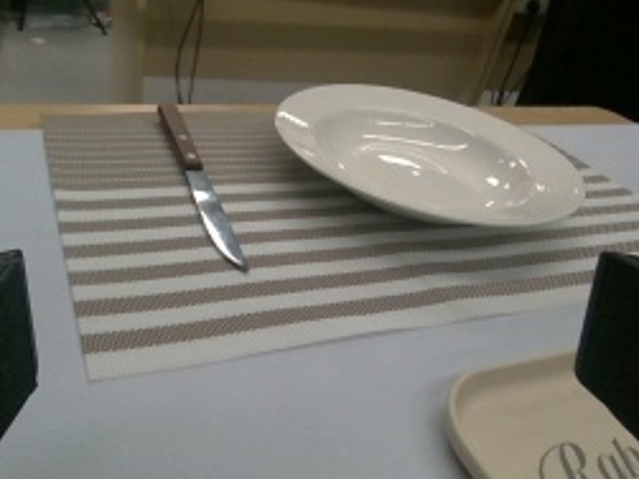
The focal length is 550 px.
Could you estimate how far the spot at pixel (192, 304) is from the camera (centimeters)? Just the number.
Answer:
25.9
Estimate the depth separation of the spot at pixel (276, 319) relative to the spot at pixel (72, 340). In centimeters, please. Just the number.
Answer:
4.1
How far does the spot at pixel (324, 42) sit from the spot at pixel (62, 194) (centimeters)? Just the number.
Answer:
153.2
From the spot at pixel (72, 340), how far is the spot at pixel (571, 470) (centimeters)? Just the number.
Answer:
20.9
